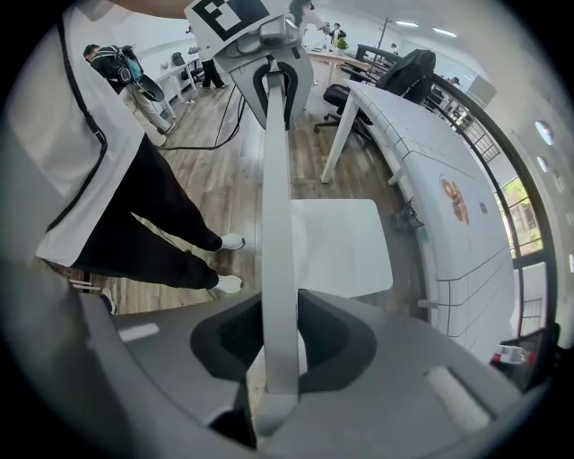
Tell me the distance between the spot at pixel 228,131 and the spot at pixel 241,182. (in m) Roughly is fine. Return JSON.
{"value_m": 0.86}
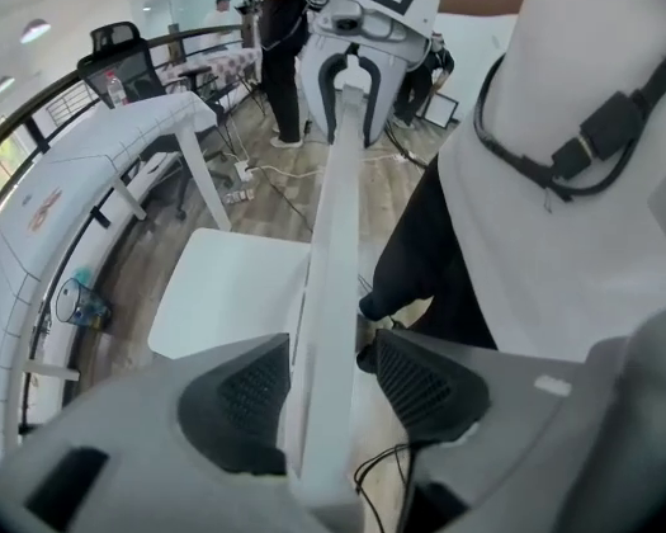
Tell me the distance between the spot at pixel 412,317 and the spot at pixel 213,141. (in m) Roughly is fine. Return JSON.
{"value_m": 2.14}
